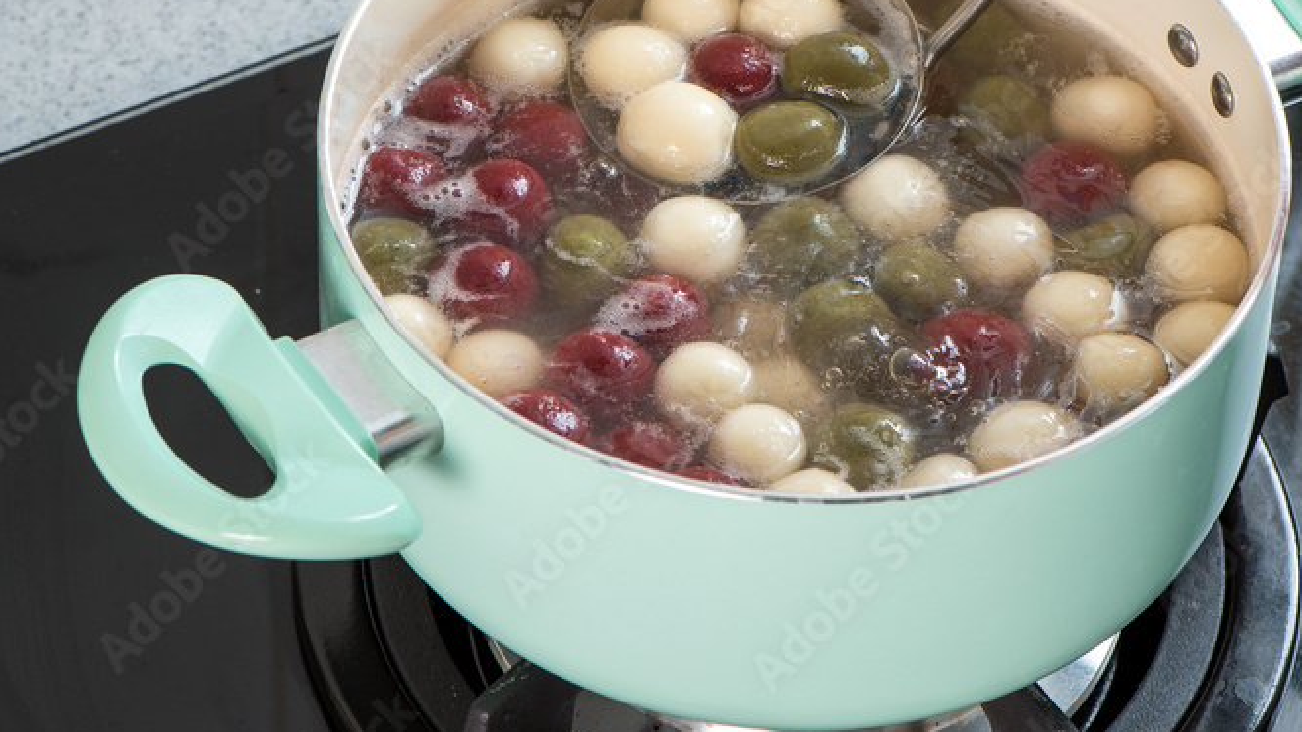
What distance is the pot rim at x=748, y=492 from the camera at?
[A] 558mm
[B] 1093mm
[A] 558mm

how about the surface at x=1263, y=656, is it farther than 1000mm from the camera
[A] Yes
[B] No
[B] No

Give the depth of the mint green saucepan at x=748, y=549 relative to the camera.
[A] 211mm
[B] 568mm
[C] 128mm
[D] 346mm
[B] 568mm

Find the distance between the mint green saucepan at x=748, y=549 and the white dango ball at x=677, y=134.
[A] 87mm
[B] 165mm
[B] 165mm

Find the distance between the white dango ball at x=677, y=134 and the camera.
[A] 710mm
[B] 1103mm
[A] 710mm

